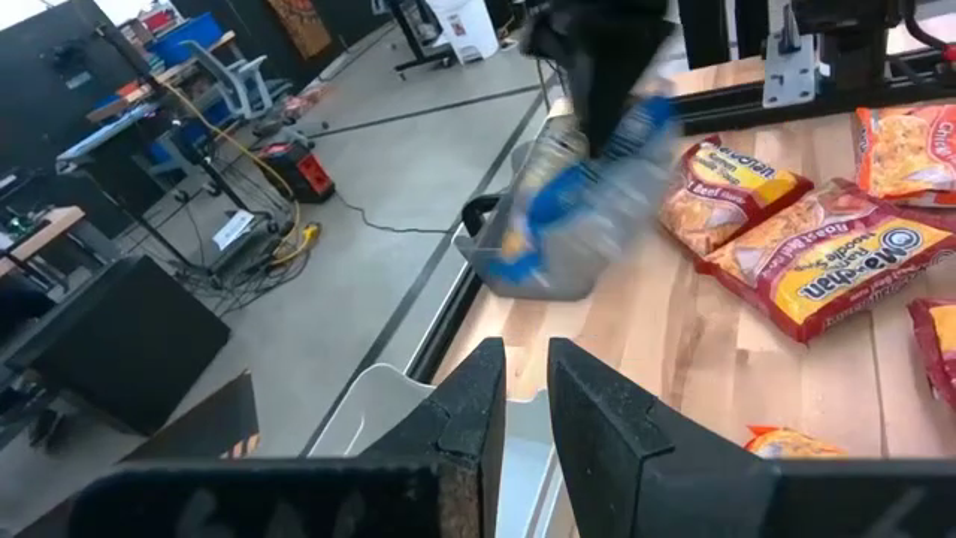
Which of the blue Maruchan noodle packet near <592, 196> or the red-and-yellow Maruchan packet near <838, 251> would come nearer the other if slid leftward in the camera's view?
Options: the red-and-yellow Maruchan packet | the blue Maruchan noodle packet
the red-and-yellow Maruchan packet
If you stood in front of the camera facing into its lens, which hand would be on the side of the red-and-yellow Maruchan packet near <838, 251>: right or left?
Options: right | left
left
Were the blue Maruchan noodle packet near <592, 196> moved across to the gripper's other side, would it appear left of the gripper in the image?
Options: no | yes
yes
